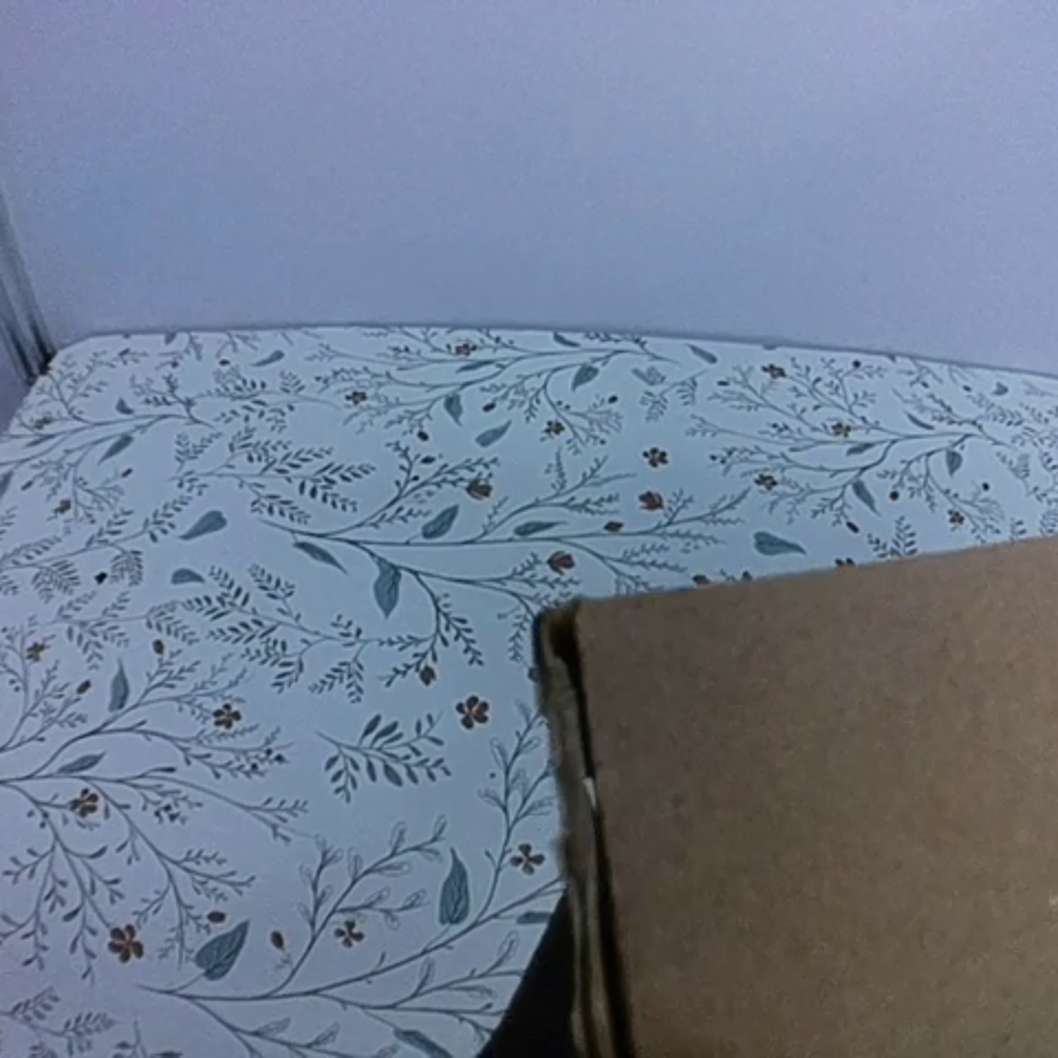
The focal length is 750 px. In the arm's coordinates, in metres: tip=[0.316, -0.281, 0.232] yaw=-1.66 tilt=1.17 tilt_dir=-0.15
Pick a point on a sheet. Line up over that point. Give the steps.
Sheet: at (250, 567)
Going straight down, the gripper lands at: (554, 1017)
Error right in the picture ≈ -0.192 m
Error up in the picture ≈ 0.218 m
Picture right, in the arm's axes = (cos(yaw), sin(yaw)) = (cos(-1.66), sin(-1.66)) = (-0.089, -0.996)
Picture up, in the arm's axes = (-sin(yaw), cos(yaw)) = (0.996, -0.089)
Move = error right * picture right + error up * picture up = -0.192 * (-0.089, -0.996) + 0.218 * (0.996, -0.089) = (0.234, 0.172) m
Goal = tip + move = (0.316, -0.281) + (0.234, 0.172) = (0.550, -0.109) m
Distance to move = sqrt(0.234^2 + 0.172^2) = 0.290 m
Lined up before the move (within 0.02 m)? 0.290 >= 0.02, so no
